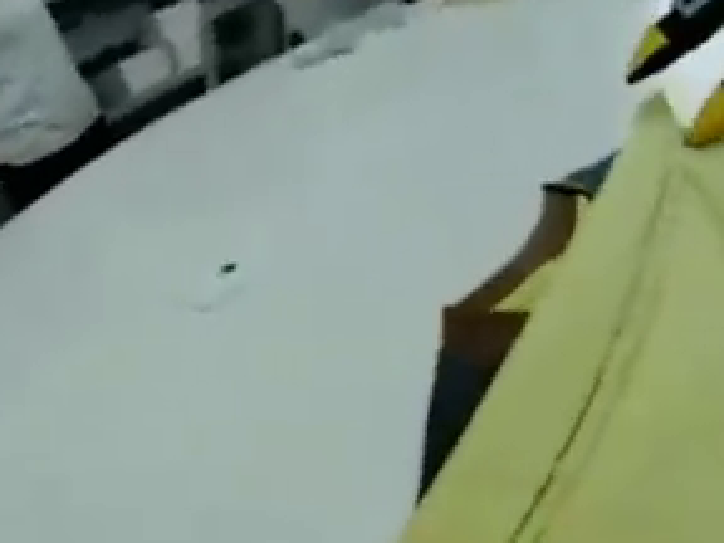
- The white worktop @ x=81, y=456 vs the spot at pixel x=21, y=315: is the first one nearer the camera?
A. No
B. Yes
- B
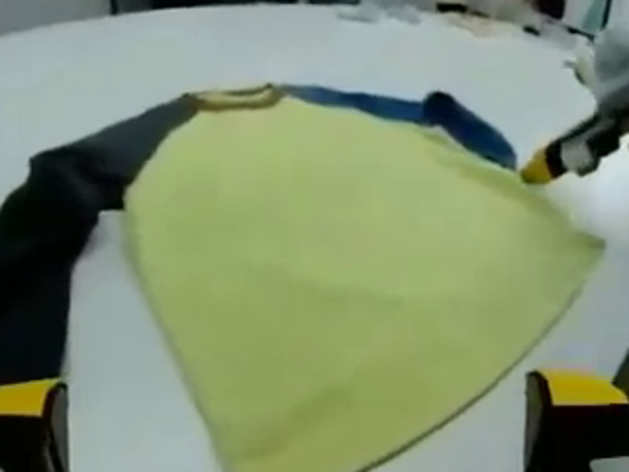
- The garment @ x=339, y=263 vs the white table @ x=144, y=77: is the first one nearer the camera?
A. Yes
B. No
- A
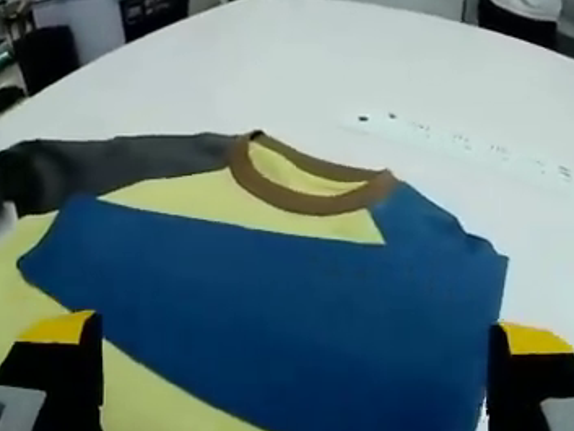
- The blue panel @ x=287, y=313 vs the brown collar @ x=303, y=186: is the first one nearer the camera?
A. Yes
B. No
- A
